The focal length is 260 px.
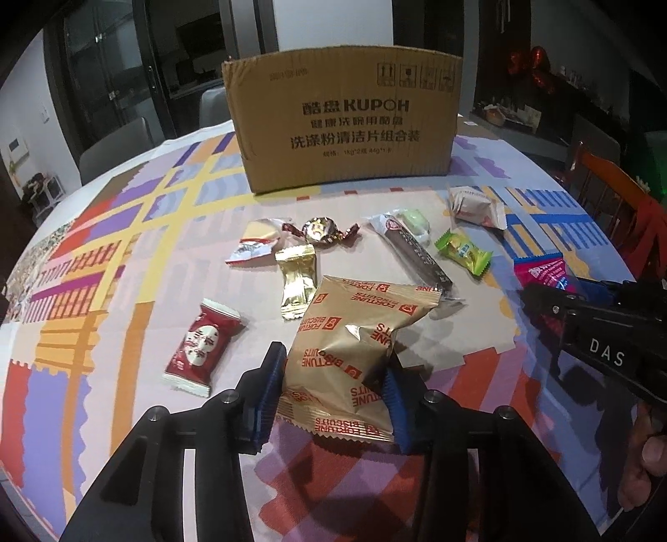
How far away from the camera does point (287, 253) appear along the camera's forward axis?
0.196 metres

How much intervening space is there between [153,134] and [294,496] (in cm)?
189.4

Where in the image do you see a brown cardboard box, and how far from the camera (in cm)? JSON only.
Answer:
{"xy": [345, 121], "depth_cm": 20.9}

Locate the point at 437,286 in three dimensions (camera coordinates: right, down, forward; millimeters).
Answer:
(68, 2, 154)

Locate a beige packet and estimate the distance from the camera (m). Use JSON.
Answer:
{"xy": [475, 206], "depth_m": 0.197}

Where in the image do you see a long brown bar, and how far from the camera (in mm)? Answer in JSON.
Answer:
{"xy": [417, 254], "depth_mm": 171}

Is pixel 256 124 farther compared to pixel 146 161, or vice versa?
pixel 146 161

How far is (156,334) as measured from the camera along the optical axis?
16.4 cm

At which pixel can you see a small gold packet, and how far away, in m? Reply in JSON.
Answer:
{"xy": [296, 287], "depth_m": 0.174}

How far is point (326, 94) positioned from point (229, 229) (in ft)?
0.519

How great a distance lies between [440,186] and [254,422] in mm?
286

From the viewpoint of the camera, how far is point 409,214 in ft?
0.693

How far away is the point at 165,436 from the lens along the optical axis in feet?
0.177

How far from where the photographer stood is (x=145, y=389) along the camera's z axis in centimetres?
13.6

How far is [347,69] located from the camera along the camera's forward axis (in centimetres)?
16.7

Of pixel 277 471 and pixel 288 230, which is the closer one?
pixel 277 471

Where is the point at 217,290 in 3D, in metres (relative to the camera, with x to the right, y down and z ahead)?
(-0.088, 0.005, 0.187)

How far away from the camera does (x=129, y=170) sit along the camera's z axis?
461mm

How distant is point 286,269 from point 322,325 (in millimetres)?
91

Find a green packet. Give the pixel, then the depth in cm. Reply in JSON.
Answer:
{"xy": [463, 252], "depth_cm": 17.6}

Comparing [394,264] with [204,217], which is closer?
[394,264]

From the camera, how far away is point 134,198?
1.075 feet

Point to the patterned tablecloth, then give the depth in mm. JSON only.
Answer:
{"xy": [124, 249], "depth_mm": 238}
